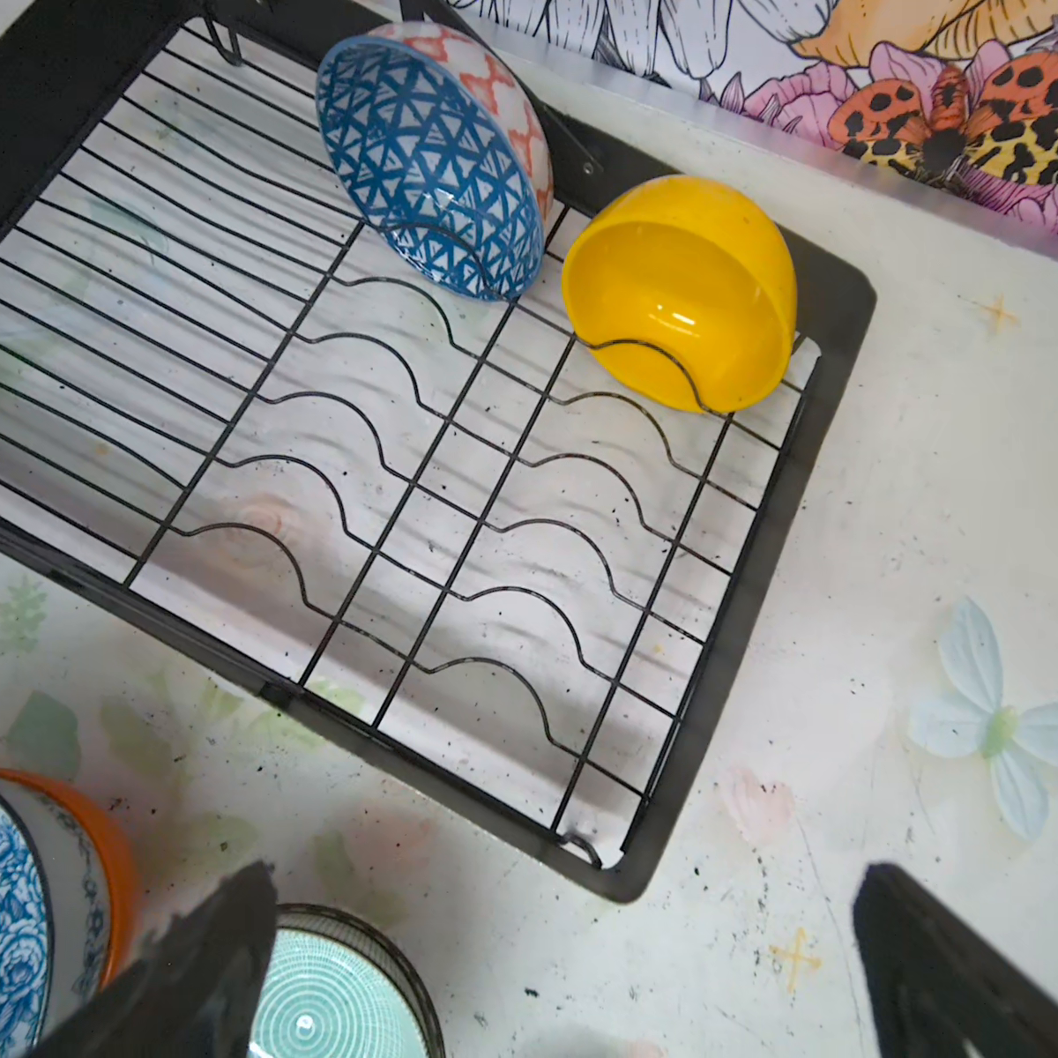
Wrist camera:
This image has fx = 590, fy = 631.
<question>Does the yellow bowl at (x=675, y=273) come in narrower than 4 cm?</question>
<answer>No.</answer>
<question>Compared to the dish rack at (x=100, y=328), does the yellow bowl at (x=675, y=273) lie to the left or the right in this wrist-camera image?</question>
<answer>right</answer>
